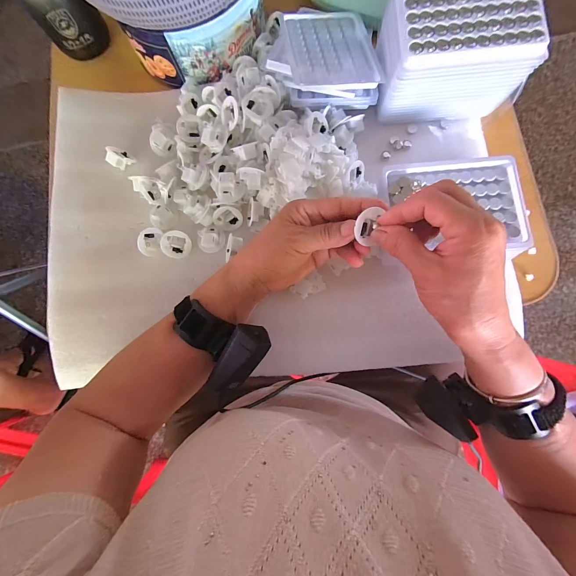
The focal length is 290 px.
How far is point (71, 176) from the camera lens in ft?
1.129

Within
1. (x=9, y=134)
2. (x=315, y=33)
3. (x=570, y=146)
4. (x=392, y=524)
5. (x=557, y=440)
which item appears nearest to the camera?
(x=392, y=524)

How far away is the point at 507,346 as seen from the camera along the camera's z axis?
0.205m

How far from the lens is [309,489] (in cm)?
18.6

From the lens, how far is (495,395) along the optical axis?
0.227 m

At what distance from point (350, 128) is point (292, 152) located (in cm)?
8.4

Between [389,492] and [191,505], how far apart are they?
0.131 m

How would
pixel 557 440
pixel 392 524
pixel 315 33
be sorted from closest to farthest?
pixel 392 524 → pixel 557 440 → pixel 315 33

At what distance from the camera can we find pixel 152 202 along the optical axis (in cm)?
33.3

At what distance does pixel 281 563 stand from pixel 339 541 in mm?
38

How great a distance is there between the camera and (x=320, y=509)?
17.8cm

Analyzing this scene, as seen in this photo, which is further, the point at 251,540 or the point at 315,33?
the point at 315,33

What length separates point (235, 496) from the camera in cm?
16.8

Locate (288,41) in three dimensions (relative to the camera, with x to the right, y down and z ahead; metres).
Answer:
(0.001, -0.276, 0.322)

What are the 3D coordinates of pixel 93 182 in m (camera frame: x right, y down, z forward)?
(-0.237, -0.128, 0.350)

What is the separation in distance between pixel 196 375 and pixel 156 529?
0.139m

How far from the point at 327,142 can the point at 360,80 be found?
0.234ft

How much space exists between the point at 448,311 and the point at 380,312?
0.107m

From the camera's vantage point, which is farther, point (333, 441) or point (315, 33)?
point (315, 33)

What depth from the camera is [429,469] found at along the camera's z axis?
0.215m

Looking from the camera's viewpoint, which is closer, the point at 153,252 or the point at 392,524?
the point at 392,524

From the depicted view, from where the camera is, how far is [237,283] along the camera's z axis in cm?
27.2

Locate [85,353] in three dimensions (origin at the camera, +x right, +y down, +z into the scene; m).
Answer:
(-0.232, 0.075, 0.329)
